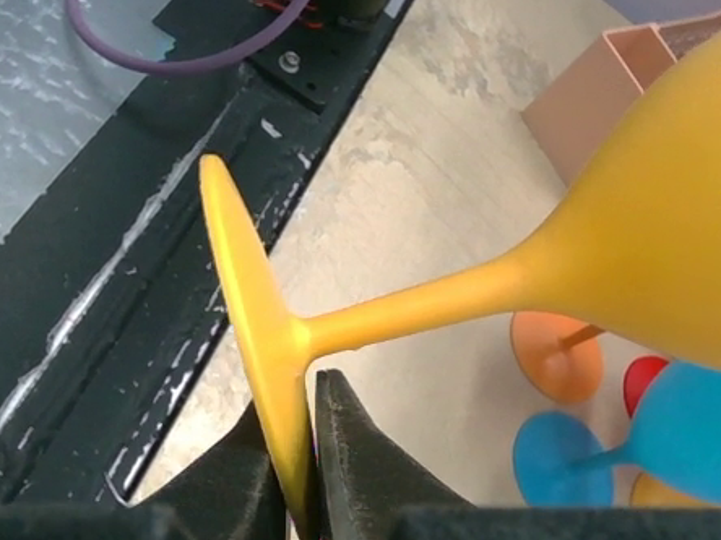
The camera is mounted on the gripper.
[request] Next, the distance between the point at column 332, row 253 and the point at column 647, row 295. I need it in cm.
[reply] About 30 centimetres apart.
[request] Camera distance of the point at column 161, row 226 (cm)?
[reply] About 37 centimetres.
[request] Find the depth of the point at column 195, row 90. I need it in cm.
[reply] Roughly 42 centimetres from the viewpoint.
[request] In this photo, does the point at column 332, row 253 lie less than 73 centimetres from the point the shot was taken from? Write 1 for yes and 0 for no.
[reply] 1
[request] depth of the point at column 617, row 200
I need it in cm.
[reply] Estimated at 13 centimetres.
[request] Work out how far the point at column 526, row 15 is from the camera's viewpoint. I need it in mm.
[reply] Its depth is about 638 millimetres.
